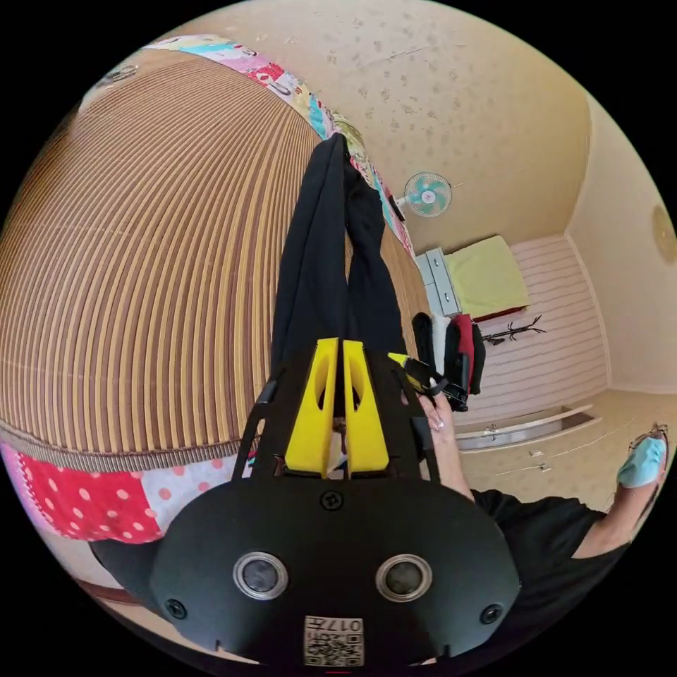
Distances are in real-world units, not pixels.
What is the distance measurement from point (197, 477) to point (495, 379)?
2.988m

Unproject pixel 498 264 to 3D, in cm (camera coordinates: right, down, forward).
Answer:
(202.0, -104.4, 194.5)

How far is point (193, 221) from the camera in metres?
0.145

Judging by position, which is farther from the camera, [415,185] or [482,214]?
[482,214]

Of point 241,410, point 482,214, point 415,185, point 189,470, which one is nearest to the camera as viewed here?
point 189,470

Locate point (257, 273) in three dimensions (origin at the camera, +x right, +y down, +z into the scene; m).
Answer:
(-0.098, -0.085, 0.214)

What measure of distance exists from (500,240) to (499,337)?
1308 mm

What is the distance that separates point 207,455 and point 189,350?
0.284 feet

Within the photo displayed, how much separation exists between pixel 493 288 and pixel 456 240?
2.541 feet

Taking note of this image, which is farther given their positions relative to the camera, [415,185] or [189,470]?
[415,185]

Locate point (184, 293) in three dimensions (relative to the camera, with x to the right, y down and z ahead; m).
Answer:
(-0.135, -0.046, 0.137)

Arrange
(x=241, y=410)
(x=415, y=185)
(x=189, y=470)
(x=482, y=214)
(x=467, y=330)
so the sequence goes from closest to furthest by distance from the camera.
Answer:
(x=189, y=470)
(x=241, y=410)
(x=467, y=330)
(x=415, y=185)
(x=482, y=214)

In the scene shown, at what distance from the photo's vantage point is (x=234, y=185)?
0.627ft

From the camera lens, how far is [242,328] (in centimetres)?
18.5

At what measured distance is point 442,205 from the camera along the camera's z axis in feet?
4.115

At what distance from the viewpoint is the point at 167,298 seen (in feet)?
0.404

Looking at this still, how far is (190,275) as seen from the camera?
14.3 centimetres

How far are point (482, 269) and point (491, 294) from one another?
0.345m

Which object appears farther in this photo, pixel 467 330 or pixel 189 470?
pixel 467 330

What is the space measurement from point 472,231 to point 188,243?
2882 millimetres

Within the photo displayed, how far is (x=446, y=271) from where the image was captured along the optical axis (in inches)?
85.92

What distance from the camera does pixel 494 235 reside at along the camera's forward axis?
6.325ft

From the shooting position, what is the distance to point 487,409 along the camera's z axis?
216.8 centimetres
